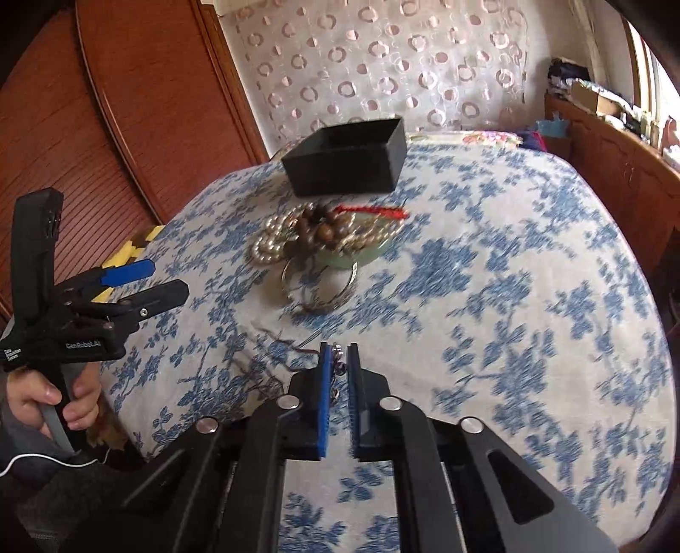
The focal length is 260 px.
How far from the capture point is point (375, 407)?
0.08m

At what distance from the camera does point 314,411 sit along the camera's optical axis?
79 millimetres

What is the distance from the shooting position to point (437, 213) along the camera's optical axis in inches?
8.99

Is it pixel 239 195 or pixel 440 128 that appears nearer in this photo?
pixel 239 195

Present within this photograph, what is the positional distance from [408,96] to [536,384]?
7.101 ft

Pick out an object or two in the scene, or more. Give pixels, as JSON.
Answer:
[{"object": "thin chain necklace", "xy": [338, 362]}, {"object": "pale green jade bangle", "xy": [352, 257]}, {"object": "wooden wardrobe", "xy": [127, 106]}]

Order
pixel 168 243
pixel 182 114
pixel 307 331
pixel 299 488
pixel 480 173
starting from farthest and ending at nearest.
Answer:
1. pixel 182 114
2. pixel 168 243
3. pixel 480 173
4. pixel 307 331
5. pixel 299 488

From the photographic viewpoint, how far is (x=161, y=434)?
14.0cm

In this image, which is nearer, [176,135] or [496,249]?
[496,249]

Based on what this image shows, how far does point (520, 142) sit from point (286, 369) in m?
1.44

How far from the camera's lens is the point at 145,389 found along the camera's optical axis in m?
0.17

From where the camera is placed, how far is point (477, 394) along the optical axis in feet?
0.39

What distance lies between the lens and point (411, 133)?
1.21m

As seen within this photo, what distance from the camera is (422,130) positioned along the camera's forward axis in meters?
1.77

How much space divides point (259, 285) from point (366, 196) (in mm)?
151

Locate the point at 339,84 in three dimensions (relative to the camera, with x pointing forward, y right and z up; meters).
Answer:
(1.630, 0.005, 1.612)

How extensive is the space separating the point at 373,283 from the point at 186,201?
1085 mm

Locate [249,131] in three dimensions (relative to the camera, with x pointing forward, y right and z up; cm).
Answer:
(126.0, -51.8, 90.1)
